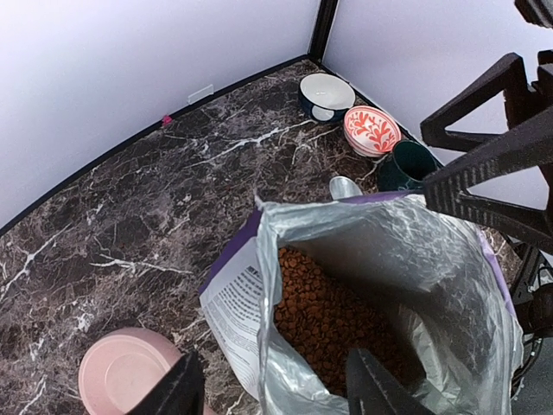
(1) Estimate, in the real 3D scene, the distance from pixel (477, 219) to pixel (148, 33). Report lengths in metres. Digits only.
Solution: 0.506
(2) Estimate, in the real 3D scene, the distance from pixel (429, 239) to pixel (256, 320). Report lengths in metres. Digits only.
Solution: 0.134
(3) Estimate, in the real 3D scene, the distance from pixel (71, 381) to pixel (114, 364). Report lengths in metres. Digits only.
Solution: 0.089
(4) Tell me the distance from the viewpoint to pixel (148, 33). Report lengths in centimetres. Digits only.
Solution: 40.2
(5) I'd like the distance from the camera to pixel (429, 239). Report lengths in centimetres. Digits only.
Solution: 15.6
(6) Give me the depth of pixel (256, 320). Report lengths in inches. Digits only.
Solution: 8.3
